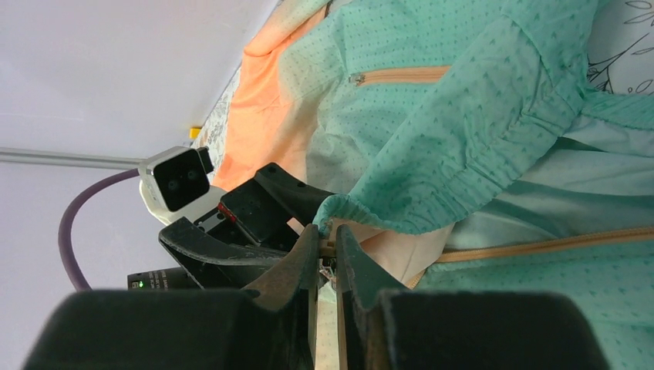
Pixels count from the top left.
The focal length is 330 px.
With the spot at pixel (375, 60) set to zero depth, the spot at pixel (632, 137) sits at -15 cm.
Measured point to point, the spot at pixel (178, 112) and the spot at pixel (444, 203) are 75 cm apart.
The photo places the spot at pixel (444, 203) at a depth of 18 cm.
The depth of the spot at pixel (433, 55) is 24 cm.
